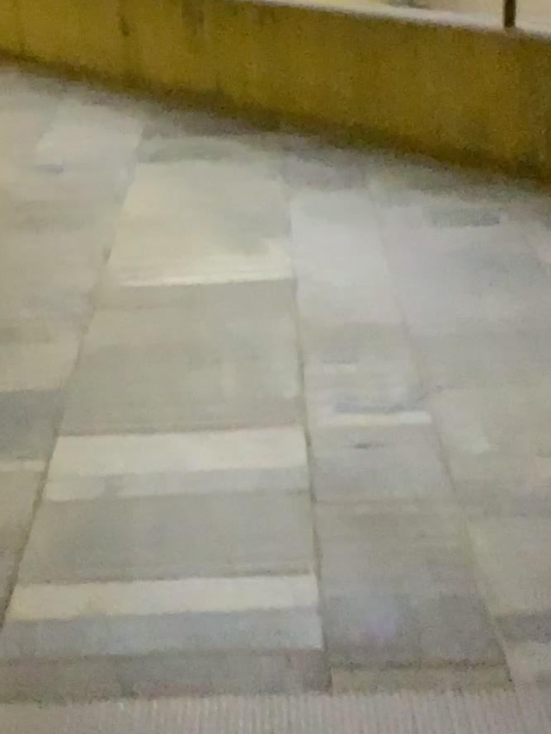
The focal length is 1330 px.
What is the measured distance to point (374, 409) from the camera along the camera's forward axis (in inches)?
123

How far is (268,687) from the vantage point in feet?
7.32

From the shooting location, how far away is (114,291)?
387cm

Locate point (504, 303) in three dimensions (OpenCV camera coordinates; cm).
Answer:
(63, -17, 368)

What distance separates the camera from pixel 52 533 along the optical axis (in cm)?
270

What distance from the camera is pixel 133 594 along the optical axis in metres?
2.49

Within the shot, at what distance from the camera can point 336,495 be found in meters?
2.79

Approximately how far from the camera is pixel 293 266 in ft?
13.1

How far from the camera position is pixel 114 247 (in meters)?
4.21

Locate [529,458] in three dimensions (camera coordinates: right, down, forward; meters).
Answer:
(0.55, 0.20, 2.90)

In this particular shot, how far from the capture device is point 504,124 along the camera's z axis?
488cm

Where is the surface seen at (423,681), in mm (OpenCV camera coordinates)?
(246, 523, 2231)
